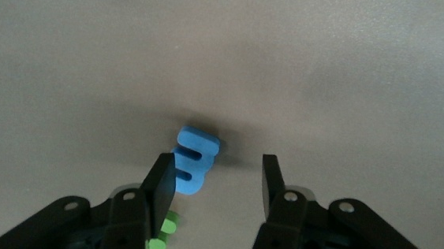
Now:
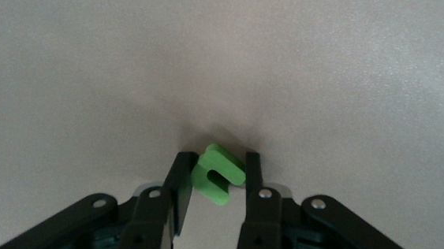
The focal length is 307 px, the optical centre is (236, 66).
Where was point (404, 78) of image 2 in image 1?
[295, 117]
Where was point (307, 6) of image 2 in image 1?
[197, 76]
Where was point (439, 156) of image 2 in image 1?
[341, 172]
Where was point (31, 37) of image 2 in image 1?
out of view
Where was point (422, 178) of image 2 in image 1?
[331, 193]
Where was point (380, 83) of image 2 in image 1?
[276, 125]
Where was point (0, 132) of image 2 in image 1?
out of view
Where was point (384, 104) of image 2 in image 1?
[283, 141]
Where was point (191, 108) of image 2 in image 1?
[123, 176]
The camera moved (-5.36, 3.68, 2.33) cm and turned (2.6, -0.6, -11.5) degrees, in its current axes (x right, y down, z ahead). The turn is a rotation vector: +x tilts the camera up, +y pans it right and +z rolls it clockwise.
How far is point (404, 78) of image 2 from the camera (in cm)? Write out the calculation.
Match in image 1: (295, 117)
Lens distortion: small
Corrected for the turn = (295, 117) rotated by (-2.6, 0.6, 11.5) degrees = (286, 143)
Parallax in x = 286 - 404 = -118 px
Pixels from centre = 286 - 236 = 50 px
Depth = (focal length * move right - pixels from centre * move ahead) / parallax = (307 * (-5.36) - 50 * 2.33) / (-118) = (-1645.52 - 116.5) / (-118) = -1762.02 / (-118) = 14.9 cm
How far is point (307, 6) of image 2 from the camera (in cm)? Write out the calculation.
Match in image 1: (197, 76)
Lens distortion: small
Corrected for the turn = (197, 76) rotated by (-2.6, 0.6, 11.5) degrees = (198, 82)
Parallax in x = 198 - 307 = -109 px
Pixels from centre = 198 - 236 = -38 px
Depth = (focal length * move right - pixels from centre * move ahead) / parallax = (307 * (-5.36) - (-38) * 2.33) / (-109) = (-1645.52 - (-88.54)) / (-109) = -1556.98 / (-109) = 14.3 cm
